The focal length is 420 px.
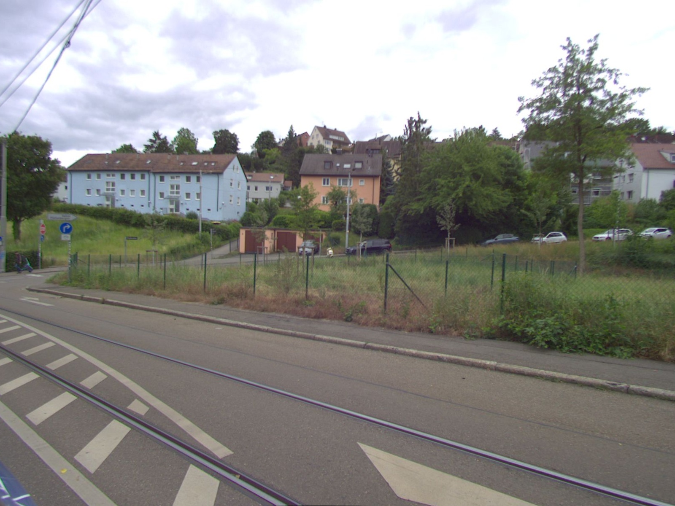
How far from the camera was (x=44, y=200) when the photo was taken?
49981mm

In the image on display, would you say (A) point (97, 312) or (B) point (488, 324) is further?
(A) point (97, 312)

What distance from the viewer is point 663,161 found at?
68.5 m

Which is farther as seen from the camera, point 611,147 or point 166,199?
point 166,199

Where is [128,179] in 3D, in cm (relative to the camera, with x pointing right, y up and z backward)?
(-3629, 1241, -7164)

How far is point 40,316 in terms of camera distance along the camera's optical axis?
1052 centimetres

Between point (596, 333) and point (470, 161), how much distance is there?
132ft

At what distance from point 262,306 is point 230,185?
207 ft

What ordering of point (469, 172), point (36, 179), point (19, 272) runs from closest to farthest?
point (19, 272) → point (469, 172) → point (36, 179)

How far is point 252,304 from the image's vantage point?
37.9 ft

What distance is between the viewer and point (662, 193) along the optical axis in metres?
67.9

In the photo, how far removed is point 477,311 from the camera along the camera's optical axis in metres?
8.34

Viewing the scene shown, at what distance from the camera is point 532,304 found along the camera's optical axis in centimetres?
785

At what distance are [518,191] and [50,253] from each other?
49601 mm

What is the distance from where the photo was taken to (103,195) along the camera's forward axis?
72692 millimetres

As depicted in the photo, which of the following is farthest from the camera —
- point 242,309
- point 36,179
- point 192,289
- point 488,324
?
point 36,179

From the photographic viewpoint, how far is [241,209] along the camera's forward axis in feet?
249

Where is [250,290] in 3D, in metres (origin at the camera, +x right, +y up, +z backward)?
(-2.63, -1.10, -12.66)

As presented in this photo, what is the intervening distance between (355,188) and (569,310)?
59.1m

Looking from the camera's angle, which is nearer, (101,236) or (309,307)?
(309,307)

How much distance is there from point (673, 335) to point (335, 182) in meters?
60.7

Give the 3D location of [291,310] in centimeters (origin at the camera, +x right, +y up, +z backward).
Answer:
(-119, -145, -1084)

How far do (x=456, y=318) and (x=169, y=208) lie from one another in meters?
69.4
